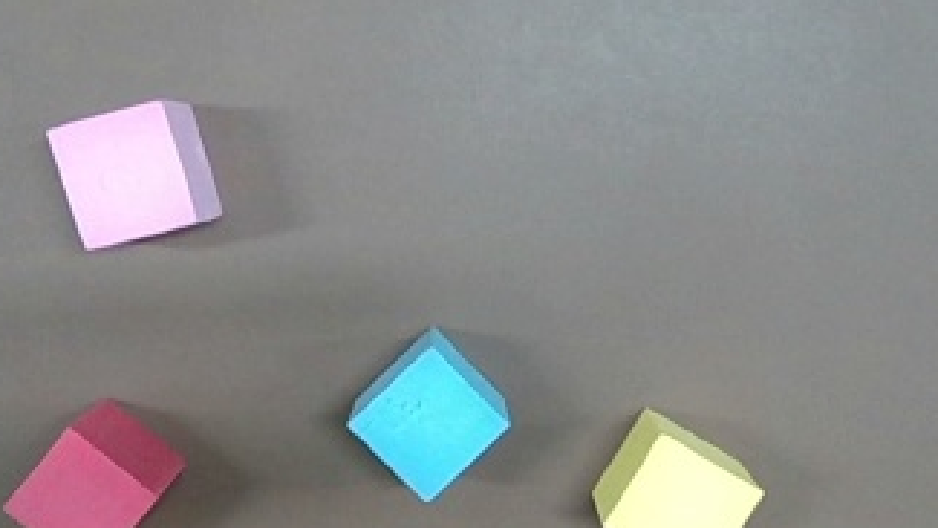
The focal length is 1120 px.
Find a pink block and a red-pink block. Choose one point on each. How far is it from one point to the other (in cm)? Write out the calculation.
Pink block: at (134, 163), depth ≈ 54.8 cm
Red-pink block: at (108, 465), depth ≈ 57.2 cm
Offset across the image ≈ 15.4 cm
Depth offset = 57.2 - 54.8 = 2.4 cm
Straight-line distance = √(offset across the image² + depth offset²) = √(15.4² + 2.4²) = 15.6 cm
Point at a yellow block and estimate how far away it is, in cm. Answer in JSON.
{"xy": [673, 494], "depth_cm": 57.7}
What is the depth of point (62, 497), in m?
0.576
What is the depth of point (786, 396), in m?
0.627
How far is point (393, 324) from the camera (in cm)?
62.1
